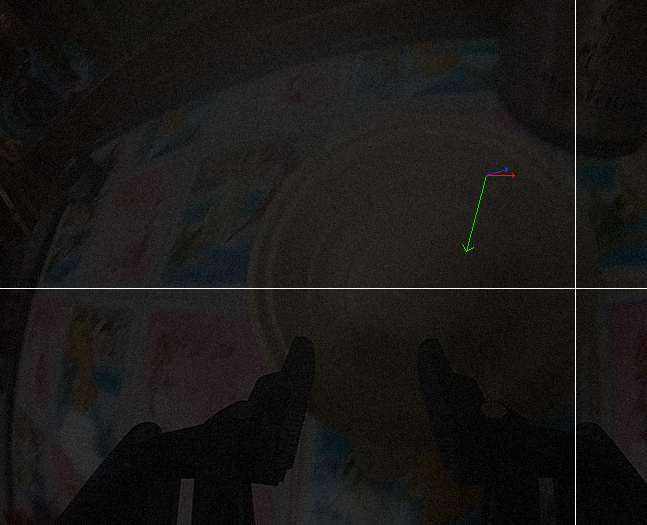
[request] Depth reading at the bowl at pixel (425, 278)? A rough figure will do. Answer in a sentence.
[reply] The camera is separated from the bowl at pixel (425, 278) by 161mm.
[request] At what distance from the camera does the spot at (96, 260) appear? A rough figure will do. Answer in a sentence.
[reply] The spot at (96, 260) appears at a camera distance of 298mm.
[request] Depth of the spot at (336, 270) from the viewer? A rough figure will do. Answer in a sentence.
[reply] The spot at (336, 270) sits 172mm from the camera.
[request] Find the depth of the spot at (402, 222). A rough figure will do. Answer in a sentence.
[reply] The distance between the lens and the spot at (402, 222) is 176mm.
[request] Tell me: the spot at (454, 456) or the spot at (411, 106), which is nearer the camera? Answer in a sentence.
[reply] Of the spot at (454, 456) and the spot at (411, 106), the lower depth value goes to the spot at (454, 456).
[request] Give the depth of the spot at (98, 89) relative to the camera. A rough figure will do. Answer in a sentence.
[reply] The camera sees the spot at (98, 89) at a depth of 977mm.
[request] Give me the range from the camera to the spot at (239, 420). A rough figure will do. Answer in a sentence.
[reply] Measured from the camera, the spot at (239, 420) is 76mm away.
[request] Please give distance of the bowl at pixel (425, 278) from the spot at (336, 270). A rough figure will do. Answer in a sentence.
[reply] Between the bowl at pixel (425, 278) and the spot at (336, 270), the distance is 45mm.
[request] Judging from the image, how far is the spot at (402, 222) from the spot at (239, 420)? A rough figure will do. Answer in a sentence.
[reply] The distance of the spot at (402, 222) from the spot at (239, 420) is about 134mm.
